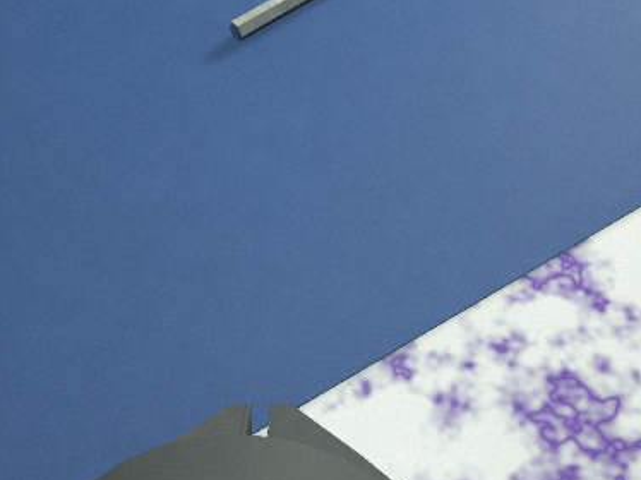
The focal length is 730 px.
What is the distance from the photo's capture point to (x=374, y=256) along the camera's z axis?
184 mm

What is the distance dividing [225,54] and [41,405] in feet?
0.403

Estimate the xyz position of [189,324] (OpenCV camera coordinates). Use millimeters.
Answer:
(-32, 20, 175)

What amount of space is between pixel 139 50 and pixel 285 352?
120mm

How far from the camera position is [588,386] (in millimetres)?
162

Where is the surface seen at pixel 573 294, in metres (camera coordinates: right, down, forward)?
(0.061, 0.013, 0.176)

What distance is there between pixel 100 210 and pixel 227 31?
78 mm

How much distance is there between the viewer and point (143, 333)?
17.5 centimetres

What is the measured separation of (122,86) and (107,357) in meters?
0.094

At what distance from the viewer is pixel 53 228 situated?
0.195 m

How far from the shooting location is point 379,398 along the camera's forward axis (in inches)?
6.40

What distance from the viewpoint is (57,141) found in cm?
21.4

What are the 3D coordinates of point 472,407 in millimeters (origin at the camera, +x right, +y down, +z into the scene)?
(33, 37, 160)

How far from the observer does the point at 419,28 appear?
0.773 feet

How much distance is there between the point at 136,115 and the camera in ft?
0.719

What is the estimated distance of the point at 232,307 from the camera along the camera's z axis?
178mm
